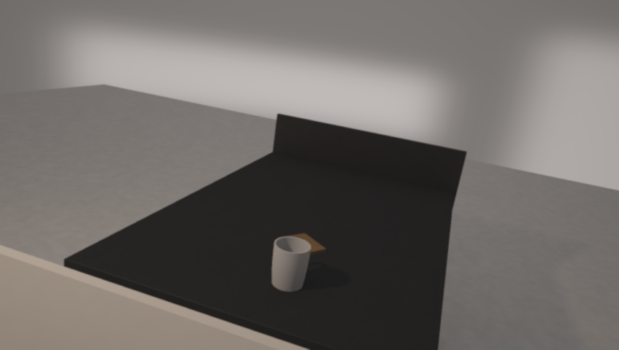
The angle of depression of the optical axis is 17°.
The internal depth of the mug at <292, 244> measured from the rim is 85 millimetres.
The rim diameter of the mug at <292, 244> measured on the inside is 71 millimetres.
